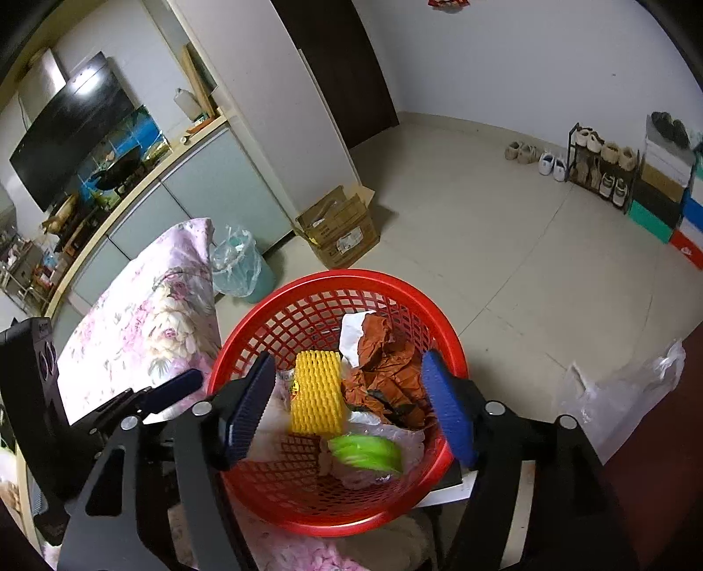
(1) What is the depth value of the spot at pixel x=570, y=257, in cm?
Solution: 79.7 centimetres
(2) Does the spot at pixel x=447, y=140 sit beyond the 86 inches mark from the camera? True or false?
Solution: False
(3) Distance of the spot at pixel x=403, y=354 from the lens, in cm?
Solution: 20.8 centimetres
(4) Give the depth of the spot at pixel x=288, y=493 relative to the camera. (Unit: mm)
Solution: 164 millimetres
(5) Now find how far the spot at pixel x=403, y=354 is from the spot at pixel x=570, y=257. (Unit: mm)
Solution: 1034 millimetres
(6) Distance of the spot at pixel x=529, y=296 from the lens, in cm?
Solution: 79.5 centimetres
